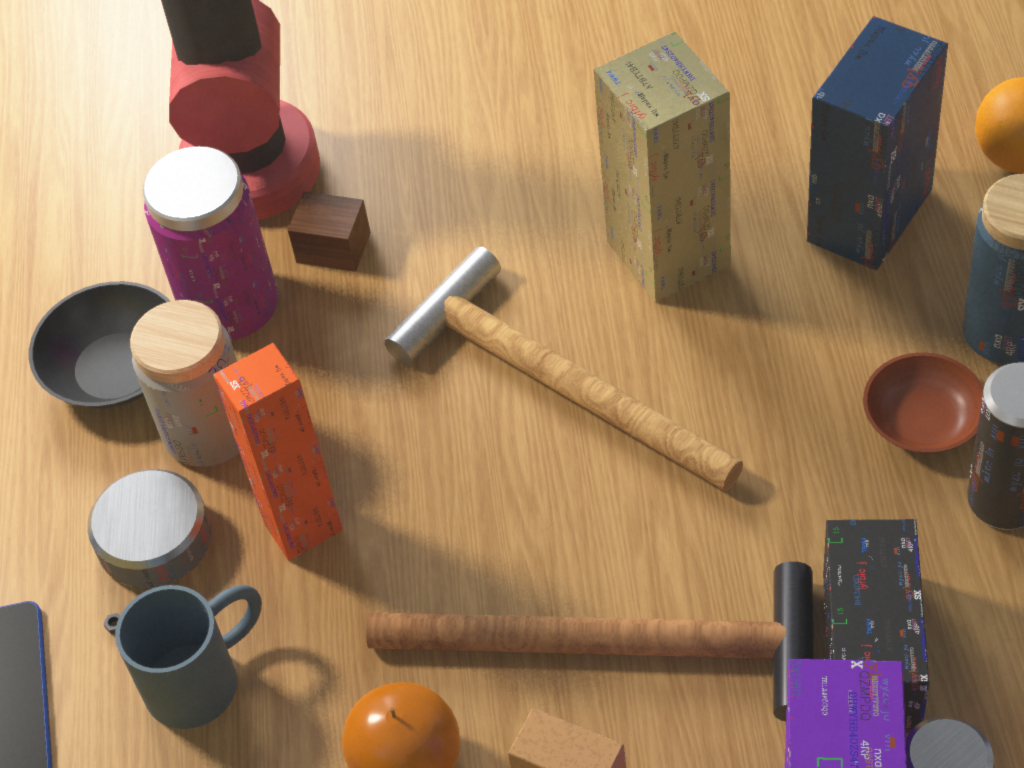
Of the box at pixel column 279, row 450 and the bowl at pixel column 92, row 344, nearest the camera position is the box.
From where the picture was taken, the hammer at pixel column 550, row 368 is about 1.6m away.
